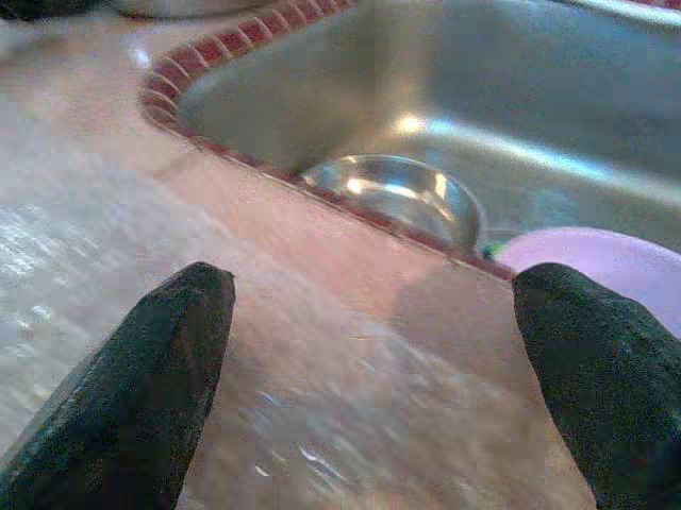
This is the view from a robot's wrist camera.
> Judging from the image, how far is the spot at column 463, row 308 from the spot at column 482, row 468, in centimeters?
It's about 4.0 cm.
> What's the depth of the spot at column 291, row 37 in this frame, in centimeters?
30.7 cm or so.
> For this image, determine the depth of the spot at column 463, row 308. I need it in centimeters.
Looks like 11.3 cm.
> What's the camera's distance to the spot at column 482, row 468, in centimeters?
Roughly 8.4 cm from the viewpoint.
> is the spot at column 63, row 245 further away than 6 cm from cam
Yes.
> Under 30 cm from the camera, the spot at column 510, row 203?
No.
